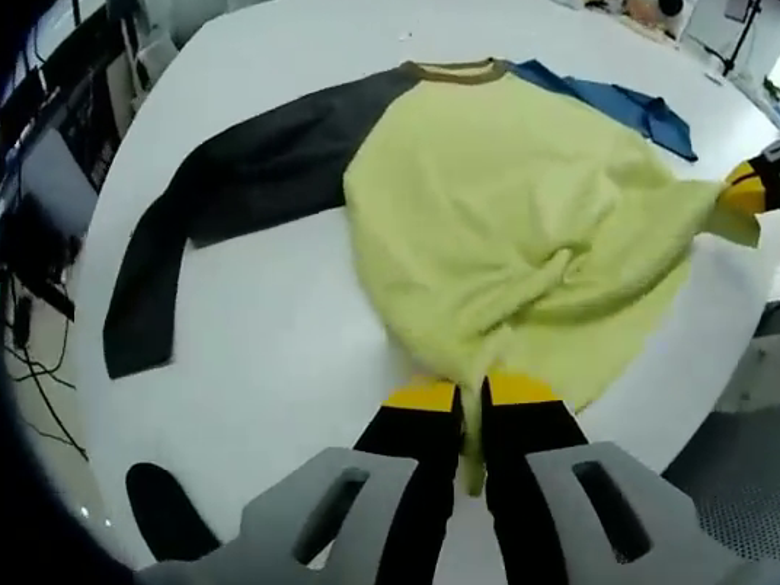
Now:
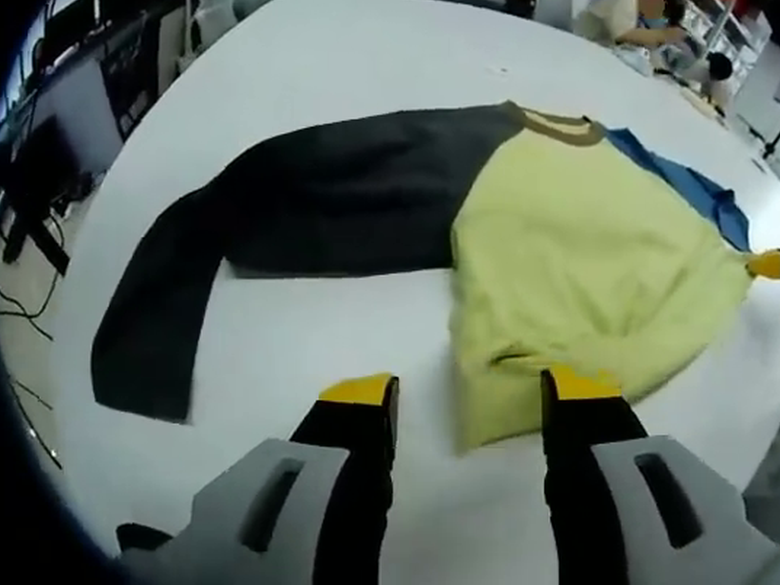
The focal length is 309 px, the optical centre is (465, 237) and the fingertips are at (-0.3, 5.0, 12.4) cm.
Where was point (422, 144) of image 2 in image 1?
[328, 117]
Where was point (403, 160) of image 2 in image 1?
[313, 133]
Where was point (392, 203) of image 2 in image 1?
[302, 166]
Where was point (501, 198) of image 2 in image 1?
[394, 148]
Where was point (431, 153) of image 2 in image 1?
[333, 122]
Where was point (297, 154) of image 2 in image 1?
[227, 149]
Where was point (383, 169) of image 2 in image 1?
[297, 144]
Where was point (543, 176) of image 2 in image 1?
[436, 115]
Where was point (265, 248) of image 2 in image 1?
[214, 221]
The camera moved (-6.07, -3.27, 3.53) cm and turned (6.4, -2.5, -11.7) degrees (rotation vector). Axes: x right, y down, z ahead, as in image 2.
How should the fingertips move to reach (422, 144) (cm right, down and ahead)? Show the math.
In image 1: (328, 117)
Lens distortion: too large to triangulate
Estimated depth ≈ 22.9 cm
Right of the camera ≈ -3.3 cm
Down from the camera ≈ -7.1 cm
Offset = (right, down, depth) - fingertips = (-3.3, -7.1, 22.9) - (-0.3, 5.0, 12.4) = (-3.0, -12.1, 10.5) cm
Is that point where the fingertips would close? no
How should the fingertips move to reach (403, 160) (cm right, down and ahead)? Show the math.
In image 1: (313, 133)
Lens distortion: too large to triangulate
Estimated depth ≈ 21.5 cm
Right of the camera ≈ -4.4 cm
Down from the camera ≈ -5.5 cm
Offset = (right, down, depth) - fingertips = (-4.4, -5.5, 21.5) - (-0.3, 5.0, 12.4) = (-4.1, -10.5, 9.1) cm
Is that point where the fingertips would close? no
